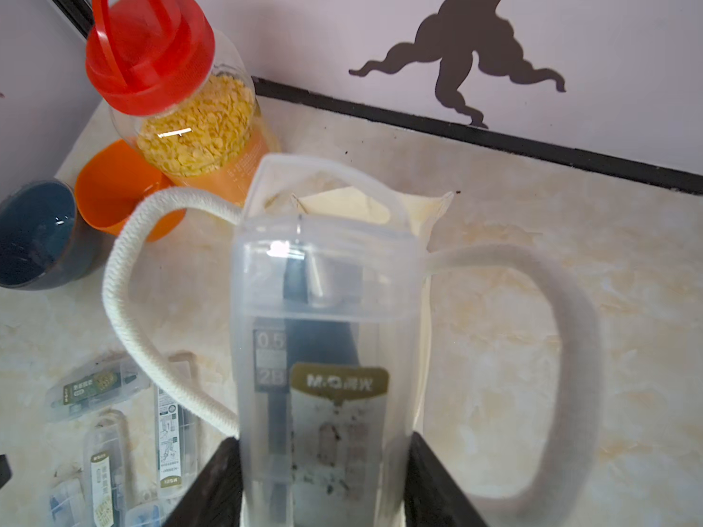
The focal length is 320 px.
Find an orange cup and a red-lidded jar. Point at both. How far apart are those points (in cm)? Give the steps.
Orange cup: pixel (118, 178), depth ~ 43.4 cm
Red-lidded jar: pixel (171, 79), depth ~ 25.6 cm
Gap across the image ~ 16.0 cm
Depth gap = 43.4 - 25.6 = 17.8 cm
Total distance = sqrt(gap across the image**2 + depth gap**2) = sqrt(16.0**2 + 17.8**2) = 23.9 cm
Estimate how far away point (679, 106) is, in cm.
32.0
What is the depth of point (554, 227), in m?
0.361
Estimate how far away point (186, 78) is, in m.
0.262
